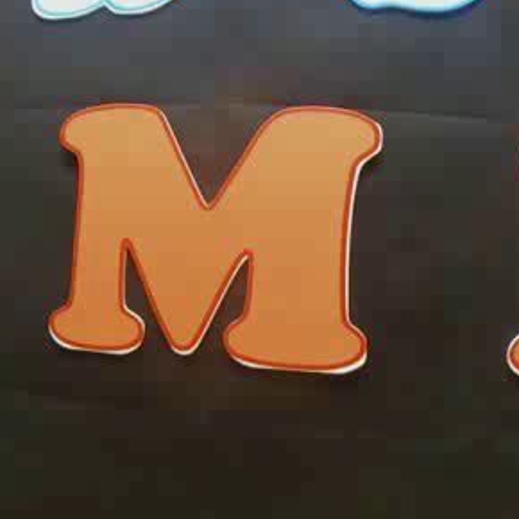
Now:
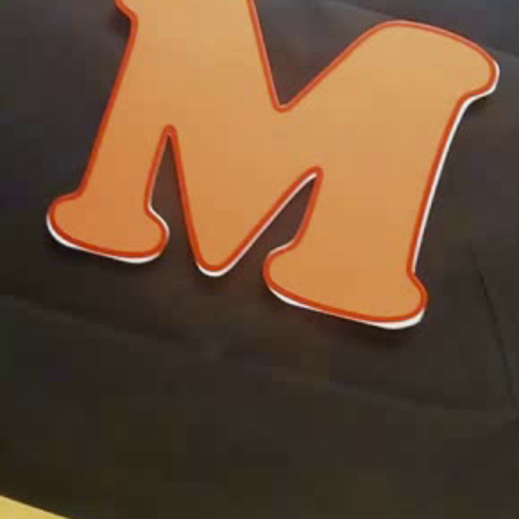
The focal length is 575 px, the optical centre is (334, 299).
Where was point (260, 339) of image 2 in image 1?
[238, 399]
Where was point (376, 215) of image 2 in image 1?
[305, 279]
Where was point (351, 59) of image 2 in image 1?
[255, 152]
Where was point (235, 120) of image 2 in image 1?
[173, 224]
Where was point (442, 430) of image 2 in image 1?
[418, 454]
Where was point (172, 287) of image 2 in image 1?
[158, 368]
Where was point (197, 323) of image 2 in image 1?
[184, 394]
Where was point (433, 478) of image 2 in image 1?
[425, 499]
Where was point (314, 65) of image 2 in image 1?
[226, 163]
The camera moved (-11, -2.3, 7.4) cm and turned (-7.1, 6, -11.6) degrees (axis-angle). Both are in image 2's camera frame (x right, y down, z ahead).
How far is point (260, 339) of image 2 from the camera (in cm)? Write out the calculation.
In image 1: (238, 399)
Lens distortion: too large to triangulate
Depth ~ 50.8 cm
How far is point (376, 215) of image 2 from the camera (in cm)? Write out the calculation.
In image 1: (305, 279)
Lens distortion: too large to triangulate
Depth ~ 48.1 cm
